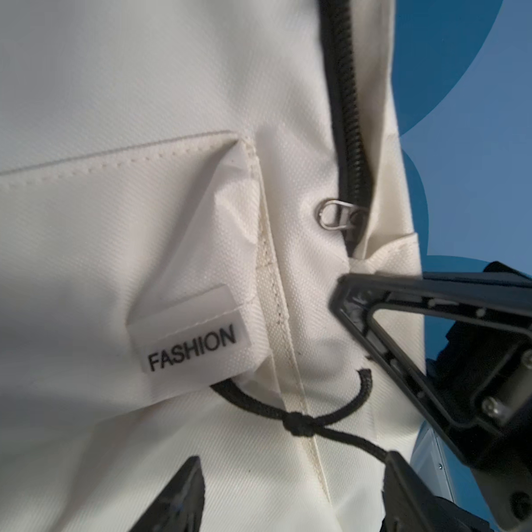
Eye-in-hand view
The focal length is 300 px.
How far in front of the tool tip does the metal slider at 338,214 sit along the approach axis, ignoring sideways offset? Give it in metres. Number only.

0.039

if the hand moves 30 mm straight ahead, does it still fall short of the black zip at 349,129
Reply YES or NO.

YES

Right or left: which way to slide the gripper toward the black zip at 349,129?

right

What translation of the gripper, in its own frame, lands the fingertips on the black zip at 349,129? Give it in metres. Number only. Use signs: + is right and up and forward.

[+0.018, +0.084, +0.046]

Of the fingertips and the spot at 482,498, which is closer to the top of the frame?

the fingertips

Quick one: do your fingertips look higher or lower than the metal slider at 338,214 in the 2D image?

lower

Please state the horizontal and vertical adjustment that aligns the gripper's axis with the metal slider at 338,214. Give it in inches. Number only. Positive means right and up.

[+0.6, +2.3]

